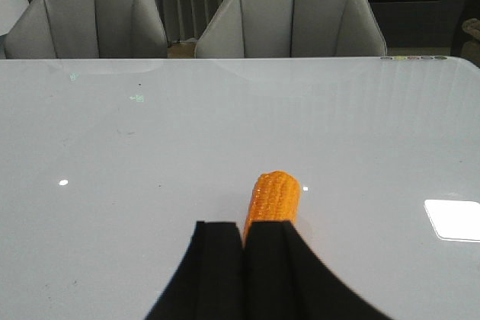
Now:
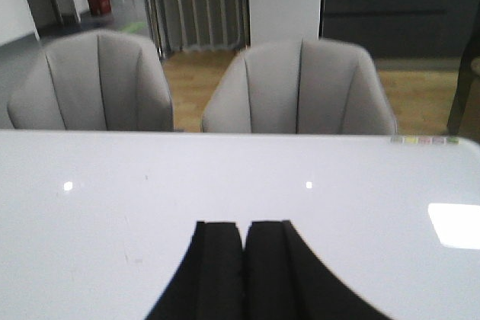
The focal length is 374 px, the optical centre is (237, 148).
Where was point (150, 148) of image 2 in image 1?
[144, 65]
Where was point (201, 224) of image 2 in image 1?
on the gripper
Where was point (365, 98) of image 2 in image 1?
[357, 25]
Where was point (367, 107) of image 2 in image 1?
[359, 33]
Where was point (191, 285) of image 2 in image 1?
on the gripper
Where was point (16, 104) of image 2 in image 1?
[12, 39]
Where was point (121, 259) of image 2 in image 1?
[113, 129]
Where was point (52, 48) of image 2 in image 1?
out of view
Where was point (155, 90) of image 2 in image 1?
[150, 27]
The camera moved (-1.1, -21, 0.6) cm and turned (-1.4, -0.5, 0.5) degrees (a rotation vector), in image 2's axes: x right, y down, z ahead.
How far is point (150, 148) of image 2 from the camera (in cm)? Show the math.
Match in image 1: (144, 65)
Lens distortion: small
With the camera's turn undone = (144, 65) rotated by (1.4, 0.5, -0.5) degrees = (146, 56)
Parallax in y = 56 - 148 = -92 px
Pixels from centre = 56 - 148 = -92 px
Depth = (focal length * move down - pixels from centre * move ahead) / parallax = (374 * (-21) - (-92) * 0.6) / (-92) = (-7854 - (-55.2)) / (-92) = -7798.8 / (-92) = 84.8 cm
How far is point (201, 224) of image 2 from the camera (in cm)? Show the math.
Match in image 1: it moves with the camera, so can't triangulate
Estimated depth ≈ 11.4 cm
